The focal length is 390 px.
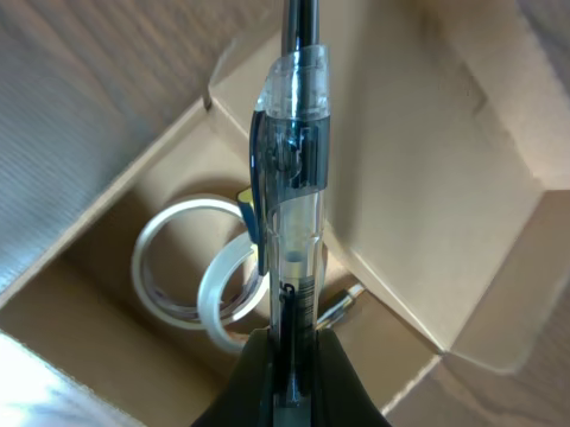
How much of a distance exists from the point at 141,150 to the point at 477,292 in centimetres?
22.9

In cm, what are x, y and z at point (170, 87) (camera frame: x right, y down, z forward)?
(-7.4, -8.1, 24.9)

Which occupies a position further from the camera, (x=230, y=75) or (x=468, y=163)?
(x=468, y=163)

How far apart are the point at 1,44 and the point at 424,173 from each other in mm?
253

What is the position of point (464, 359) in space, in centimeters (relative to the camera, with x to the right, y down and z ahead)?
(16.5, 13.5, 35.0)

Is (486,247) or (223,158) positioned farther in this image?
(223,158)

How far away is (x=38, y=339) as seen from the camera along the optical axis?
169 mm

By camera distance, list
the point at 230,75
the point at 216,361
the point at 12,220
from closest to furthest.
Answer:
the point at 230,75 < the point at 12,220 < the point at 216,361

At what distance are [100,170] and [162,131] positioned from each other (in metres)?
0.047

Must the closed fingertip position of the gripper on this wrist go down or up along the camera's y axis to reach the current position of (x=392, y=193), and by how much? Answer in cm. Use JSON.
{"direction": "up", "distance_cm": 4.4}

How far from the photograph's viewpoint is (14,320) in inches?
6.53

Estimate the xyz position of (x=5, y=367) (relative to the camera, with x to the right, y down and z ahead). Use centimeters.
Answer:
(-18.9, 10.4, 26.0)

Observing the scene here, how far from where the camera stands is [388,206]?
7.92 inches

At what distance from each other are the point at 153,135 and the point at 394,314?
0.655 ft

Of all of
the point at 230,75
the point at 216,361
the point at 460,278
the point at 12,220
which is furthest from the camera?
the point at 216,361

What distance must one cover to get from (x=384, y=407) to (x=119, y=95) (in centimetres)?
24.7

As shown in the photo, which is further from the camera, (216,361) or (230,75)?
(216,361)

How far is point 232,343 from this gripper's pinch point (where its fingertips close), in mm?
176

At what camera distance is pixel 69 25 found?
0.229 meters

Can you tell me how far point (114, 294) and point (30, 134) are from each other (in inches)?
4.53

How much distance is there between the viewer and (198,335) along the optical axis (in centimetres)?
28.5

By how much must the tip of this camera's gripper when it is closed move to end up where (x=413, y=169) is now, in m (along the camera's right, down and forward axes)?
(0.070, -0.058, 0.112)

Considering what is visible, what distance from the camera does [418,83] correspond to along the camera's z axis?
20.8cm

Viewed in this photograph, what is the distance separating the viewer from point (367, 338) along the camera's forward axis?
26.3 centimetres

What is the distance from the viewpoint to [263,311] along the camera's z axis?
292 mm

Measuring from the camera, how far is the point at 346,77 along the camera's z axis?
190mm

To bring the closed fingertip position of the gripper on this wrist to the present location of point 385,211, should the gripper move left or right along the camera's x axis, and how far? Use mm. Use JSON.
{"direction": "right", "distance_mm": 52}
